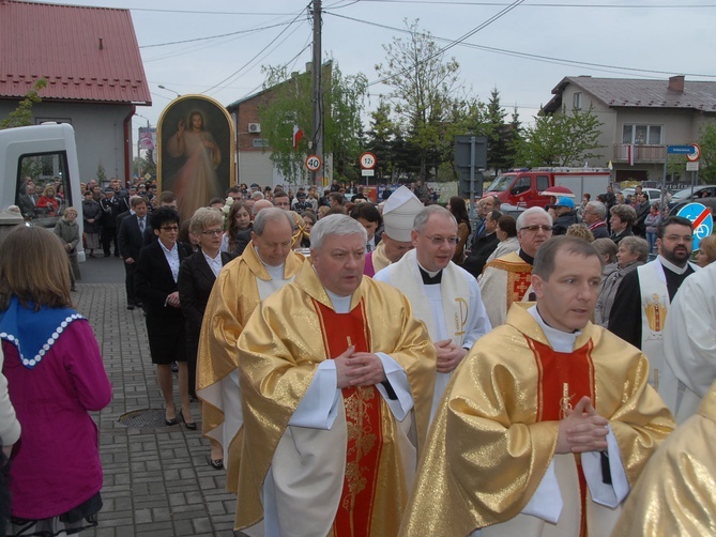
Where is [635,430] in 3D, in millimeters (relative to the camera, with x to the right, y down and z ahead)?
(1026, 600, 2743)

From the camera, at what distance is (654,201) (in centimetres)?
2779

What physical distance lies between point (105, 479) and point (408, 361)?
9.86 ft

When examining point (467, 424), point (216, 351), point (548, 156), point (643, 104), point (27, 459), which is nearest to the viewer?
point (467, 424)

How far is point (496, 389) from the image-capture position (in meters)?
2.73

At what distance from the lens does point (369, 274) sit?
18.9ft

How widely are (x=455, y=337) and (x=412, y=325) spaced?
0.69 meters

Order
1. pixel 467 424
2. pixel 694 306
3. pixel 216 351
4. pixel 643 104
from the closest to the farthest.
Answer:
pixel 467 424
pixel 694 306
pixel 216 351
pixel 643 104

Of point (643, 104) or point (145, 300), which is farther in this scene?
point (643, 104)

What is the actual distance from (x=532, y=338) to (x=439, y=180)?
153ft

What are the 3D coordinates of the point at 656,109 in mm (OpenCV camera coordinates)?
(19544, -10401, 48517)

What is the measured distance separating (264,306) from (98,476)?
1.09 meters

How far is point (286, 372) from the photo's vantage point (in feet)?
11.4

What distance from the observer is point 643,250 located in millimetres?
6147

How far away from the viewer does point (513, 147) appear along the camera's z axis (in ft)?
152

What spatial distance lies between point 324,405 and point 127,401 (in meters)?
4.62

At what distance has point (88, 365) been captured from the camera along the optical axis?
10.6 feet

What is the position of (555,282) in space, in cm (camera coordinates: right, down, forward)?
(74, 5, 278)

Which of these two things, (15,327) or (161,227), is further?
(161,227)

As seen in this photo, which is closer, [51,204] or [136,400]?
[136,400]

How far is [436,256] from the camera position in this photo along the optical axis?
432 cm

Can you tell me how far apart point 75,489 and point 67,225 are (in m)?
11.6

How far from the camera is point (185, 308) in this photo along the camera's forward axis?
6.05m
